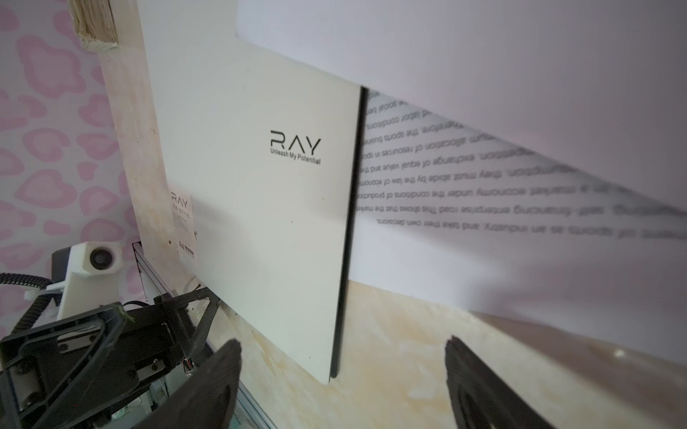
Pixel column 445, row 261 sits 4.2 inches from the camera.
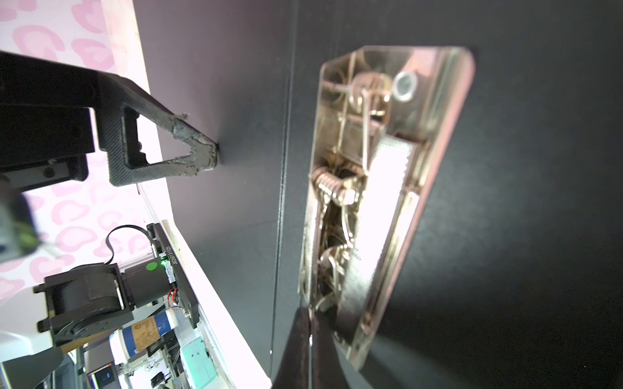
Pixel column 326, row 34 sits 2.4 inches from the camera.
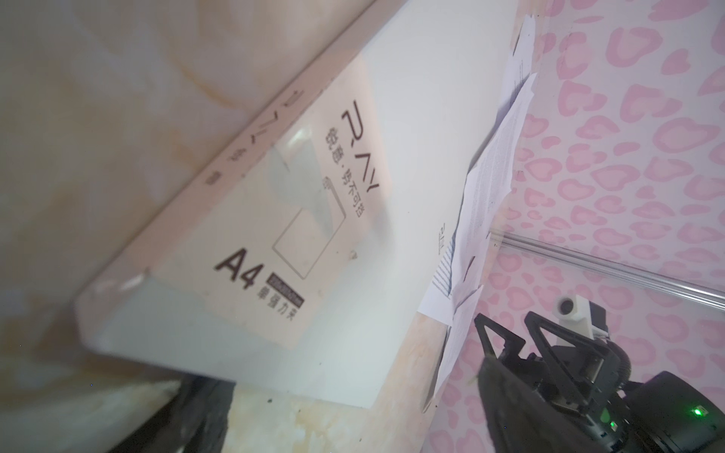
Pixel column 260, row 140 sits 2.7 inches from the camera.
